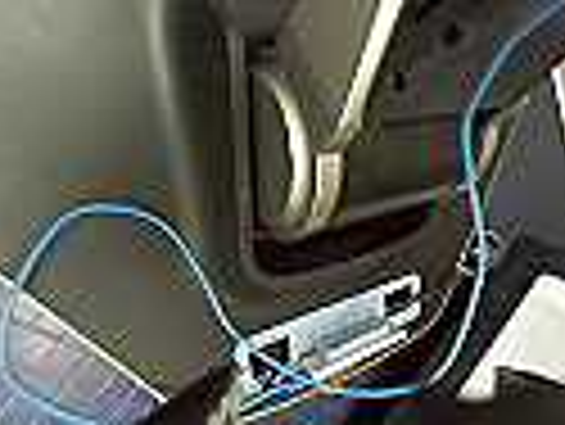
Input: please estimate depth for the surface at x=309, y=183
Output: 0.237 meters
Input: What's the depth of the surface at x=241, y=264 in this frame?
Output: 0.291 meters
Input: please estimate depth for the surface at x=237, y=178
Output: 0.268 meters
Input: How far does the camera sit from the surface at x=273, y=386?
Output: 0.345 meters
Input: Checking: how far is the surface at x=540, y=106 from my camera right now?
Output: 1.100 meters
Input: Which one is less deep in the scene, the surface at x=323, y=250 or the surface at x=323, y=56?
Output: The surface at x=323, y=56
